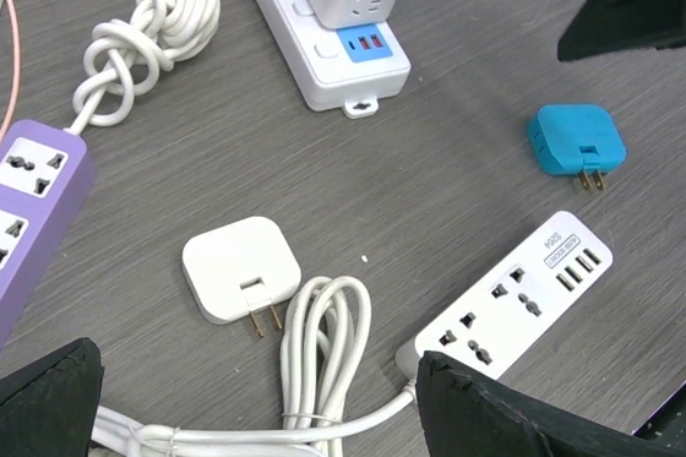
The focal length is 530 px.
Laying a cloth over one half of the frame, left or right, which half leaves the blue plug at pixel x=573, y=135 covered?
Right.

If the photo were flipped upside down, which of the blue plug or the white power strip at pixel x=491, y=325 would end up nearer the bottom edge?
The blue plug.

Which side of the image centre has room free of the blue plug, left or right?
Left.

